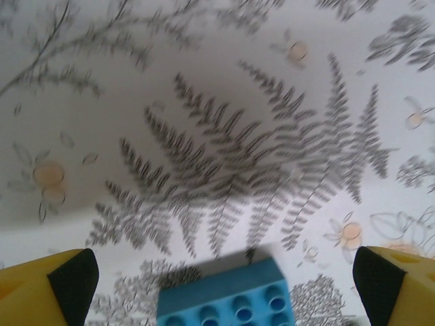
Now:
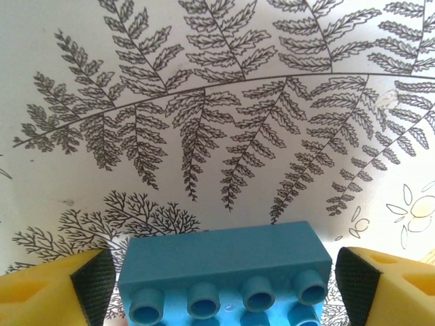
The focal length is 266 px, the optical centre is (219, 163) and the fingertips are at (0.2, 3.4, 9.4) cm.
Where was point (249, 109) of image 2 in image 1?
[215, 197]
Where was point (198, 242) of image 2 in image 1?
[202, 284]
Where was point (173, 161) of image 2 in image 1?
[177, 236]
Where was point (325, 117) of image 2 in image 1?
[262, 191]
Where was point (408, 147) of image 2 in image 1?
[322, 196]
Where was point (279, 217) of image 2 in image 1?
[253, 258]
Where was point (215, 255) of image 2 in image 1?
[212, 291]
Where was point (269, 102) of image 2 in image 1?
[225, 191]
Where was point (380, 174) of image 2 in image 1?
[311, 216]
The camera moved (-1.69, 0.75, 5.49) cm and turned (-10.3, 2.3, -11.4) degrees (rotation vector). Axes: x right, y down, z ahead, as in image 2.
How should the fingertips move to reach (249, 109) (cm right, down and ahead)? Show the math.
Same point in image 1: (215, 197)
Lens distortion: small
Without the rotation = (215, 197) rotated by (10.3, -2.3, 11.4) degrees = (203, 147)
Disparity in x = 203 − 249 = -46 px
Pixels from centre = 203 − 219 = -16 px
Depth = (focal length × move right − pixels from centre × move ahead) / disparity = (266 × (-1.69) − (-16) × 5.49) / (-46) = (-449.54 − (-87.84)) / (-46) = -361.7 / (-46) = 7.9 cm
Right of the camera = (x − centre x) × depth / focal length = (249 − 219) × 7.9 / 266 = 0.9 cm
Down from the camera = (y − centre y) × depth / focal length = (109 − 163) × 7.9 / 266 = -1.6 cm
From the fingertips = (right, down, depth) − fingertips = (0.9, -1.6, 7.9) − (0.2, 3.4, 9.4) = (0.7, -5.0, -1.5) cm
Between the fingers? no
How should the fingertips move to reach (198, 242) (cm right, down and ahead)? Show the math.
Same point in image 1: (202, 284)
Lens distortion: small
Without the rotation = (202, 284) rotated by (10.3, -2.3, 11.4) degrees = (175, 225)
Disparity in x = 175 − 198 = -23 px
Pixels from centre = 175 − 219 = -44 px
Depth = (focal length × move right − pixels from centre × move ahead) / disparity = (266 × (-1.69) − (-44) × 5.49) / (-23) = (-449.54 − (-241.56)) / (-23) = -207.98 / (-23) = 9.0 cm
Right of the camera = (x − centre x) × depth / focal length = (198 − 219) × 9.0 / 266 = -0.7 cm
Down from the camera = (y − centre y) × depth / focal length = (242 − 163) × 9.0 / 266 = 2.7 cm
From the fingertips = (right, down, depth) − fingertips = (-0.7, 2.7, 9.0) − (0.2, 3.4, 9.4) = (-0.9, -0.7, -0.4) cm
Between the fingers? yes
